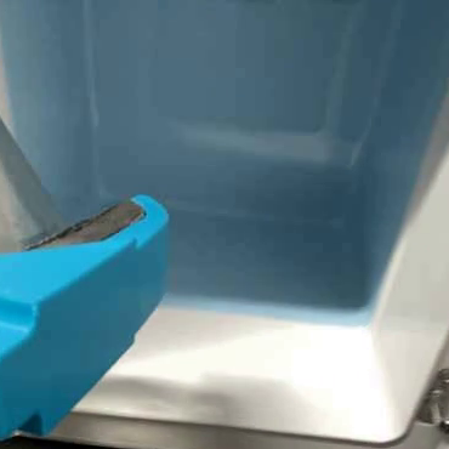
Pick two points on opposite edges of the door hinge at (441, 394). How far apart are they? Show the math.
Actual size ≈ 2.8 cm
Edge pixels: (440, 370), (445, 435)
Apparent size = √((445 − 440)² + (435 − 370)²) = 65 px
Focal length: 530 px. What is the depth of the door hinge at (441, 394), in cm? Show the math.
Distance from the camera = focal length × actual size / apparent size = 530 × 2.8 / 65 = 22.8 cm
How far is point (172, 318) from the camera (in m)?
0.31
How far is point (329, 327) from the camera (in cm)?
31.7
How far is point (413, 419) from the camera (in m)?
0.25
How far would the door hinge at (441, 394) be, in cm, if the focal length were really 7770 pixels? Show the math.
Distance from the camera = focal length × actual size / apparent size = 7770 × 2.8 / 65 = 334.7 cm
